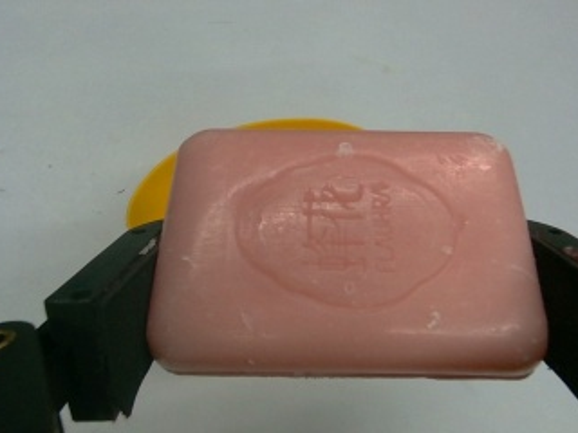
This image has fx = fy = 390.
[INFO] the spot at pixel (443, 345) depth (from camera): 0.065 meters
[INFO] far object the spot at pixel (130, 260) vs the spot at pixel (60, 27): The spot at pixel (60, 27)
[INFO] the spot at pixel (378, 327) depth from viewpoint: 0.065 meters
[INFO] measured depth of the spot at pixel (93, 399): 0.064 meters
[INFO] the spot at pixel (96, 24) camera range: 0.286 meters
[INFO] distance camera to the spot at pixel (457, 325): 0.065 meters
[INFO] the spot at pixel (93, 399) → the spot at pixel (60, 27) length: 0.300 meters
